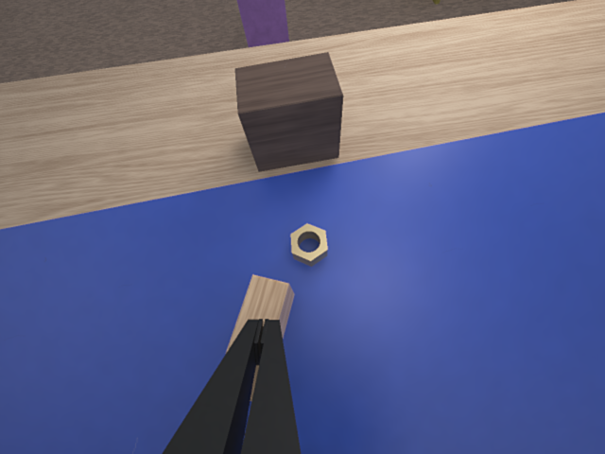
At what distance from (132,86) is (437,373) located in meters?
0.409

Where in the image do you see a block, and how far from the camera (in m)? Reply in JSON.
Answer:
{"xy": [290, 111], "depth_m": 0.184}

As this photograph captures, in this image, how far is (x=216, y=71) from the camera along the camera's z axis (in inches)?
12.15

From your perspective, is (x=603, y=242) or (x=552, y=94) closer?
(x=603, y=242)

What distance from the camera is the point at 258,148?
8.32 inches

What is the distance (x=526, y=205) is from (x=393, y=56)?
21.3 centimetres

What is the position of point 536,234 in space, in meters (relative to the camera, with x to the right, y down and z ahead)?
(0.173, 0.005, 0.192)

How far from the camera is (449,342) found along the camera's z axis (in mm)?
165

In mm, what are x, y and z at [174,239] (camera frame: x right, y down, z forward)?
(-105, 10, 213)

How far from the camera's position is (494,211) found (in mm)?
202

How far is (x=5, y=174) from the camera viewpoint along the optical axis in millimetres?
260

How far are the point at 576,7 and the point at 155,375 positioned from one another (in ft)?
1.879

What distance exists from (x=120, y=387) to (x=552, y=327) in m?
0.279

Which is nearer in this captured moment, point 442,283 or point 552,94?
point 442,283

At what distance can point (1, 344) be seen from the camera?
186 mm

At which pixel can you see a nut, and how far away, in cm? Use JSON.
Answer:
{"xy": [306, 235], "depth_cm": 19.8}

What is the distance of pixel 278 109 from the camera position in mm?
181

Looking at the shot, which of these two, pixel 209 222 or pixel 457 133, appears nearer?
pixel 209 222

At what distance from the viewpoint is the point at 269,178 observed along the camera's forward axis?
0.233 metres
